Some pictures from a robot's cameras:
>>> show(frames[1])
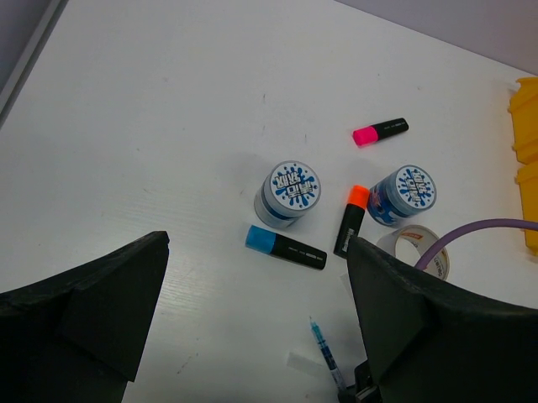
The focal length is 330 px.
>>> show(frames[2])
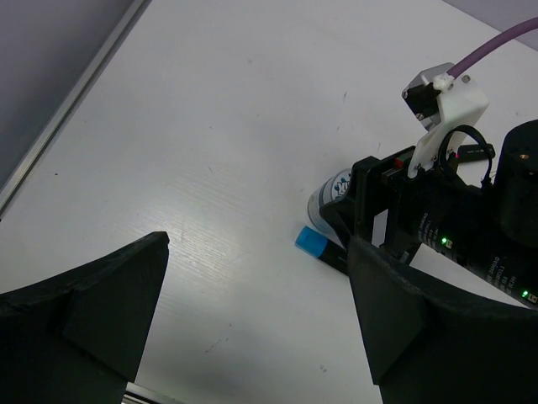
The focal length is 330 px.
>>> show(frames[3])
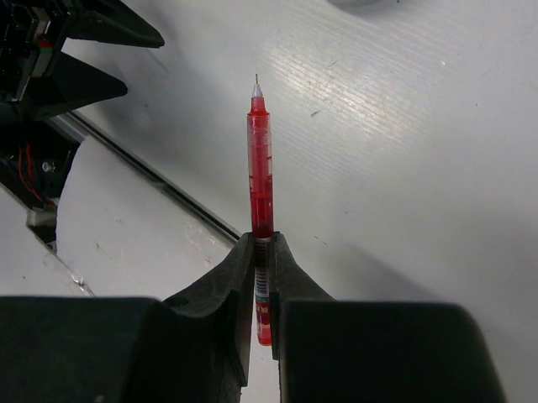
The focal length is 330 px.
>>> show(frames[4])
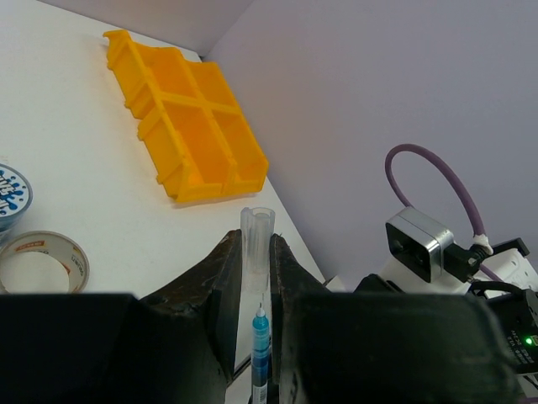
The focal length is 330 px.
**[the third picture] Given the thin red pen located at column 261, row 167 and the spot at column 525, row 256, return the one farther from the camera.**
the spot at column 525, row 256

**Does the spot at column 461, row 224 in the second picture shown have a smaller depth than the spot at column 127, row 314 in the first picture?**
no

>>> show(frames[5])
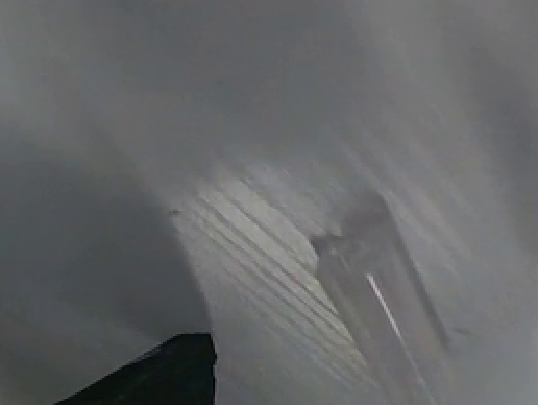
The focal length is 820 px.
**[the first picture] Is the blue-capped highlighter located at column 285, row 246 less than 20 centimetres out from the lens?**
no

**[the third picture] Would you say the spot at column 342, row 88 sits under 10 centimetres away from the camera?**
no

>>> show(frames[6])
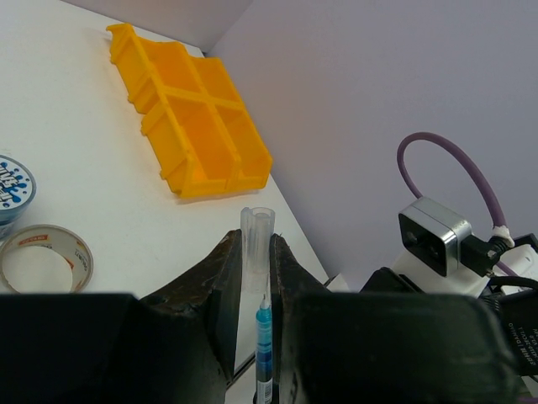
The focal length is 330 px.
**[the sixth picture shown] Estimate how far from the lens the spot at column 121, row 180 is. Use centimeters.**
approximately 49.2 centimetres

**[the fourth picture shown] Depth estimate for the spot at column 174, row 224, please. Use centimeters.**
approximately 54.2 centimetres

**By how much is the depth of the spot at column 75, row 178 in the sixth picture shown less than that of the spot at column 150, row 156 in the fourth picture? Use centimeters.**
13.8 centimetres

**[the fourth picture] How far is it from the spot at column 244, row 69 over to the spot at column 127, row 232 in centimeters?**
approximately 58.3 centimetres

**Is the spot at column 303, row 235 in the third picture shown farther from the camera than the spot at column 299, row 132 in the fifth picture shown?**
yes

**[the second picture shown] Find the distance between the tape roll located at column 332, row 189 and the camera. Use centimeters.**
approximately 35.8 centimetres

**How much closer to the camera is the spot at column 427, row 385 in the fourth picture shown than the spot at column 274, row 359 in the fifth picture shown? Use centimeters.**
13.0 centimetres

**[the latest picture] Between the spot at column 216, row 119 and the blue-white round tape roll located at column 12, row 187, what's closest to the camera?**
the blue-white round tape roll located at column 12, row 187

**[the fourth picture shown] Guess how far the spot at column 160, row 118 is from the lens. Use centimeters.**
approximately 54.1 centimetres

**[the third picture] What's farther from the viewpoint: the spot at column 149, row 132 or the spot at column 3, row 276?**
the spot at column 3, row 276

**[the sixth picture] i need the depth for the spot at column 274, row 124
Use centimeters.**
approximately 85.4 centimetres

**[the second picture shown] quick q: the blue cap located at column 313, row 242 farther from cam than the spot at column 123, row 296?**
yes

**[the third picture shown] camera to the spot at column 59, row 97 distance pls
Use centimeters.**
approximately 25.4 centimetres

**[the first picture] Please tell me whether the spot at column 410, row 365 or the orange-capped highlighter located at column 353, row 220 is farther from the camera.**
the orange-capped highlighter located at column 353, row 220

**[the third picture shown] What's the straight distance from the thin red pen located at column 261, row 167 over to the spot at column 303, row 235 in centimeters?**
approximately 12.0 centimetres

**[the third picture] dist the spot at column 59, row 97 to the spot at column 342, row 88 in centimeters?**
approximately 21.6 centimetres

